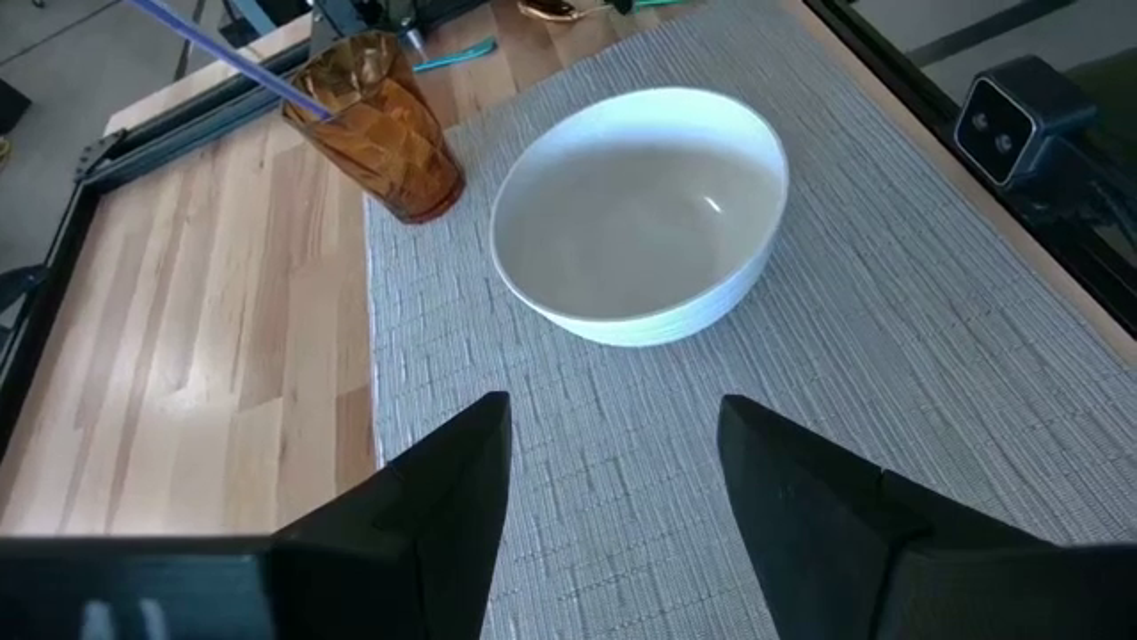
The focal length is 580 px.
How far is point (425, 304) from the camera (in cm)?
39.8
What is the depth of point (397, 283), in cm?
41.8
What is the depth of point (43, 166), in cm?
283.7
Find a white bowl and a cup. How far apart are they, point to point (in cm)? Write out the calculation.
White bowl: at (642, 201), depth ≈ 36.9 cm
Cup: at (381, 141), depth ≈ 36.9 cm
Difference across the image ≈ 17.2 cm
Depth difference = 36.9 − 36.9 = 0.0 cm
Total distance = √(difference across the image² + depth difference²) = √(17.2² + 0.0²) = 17.2 cm
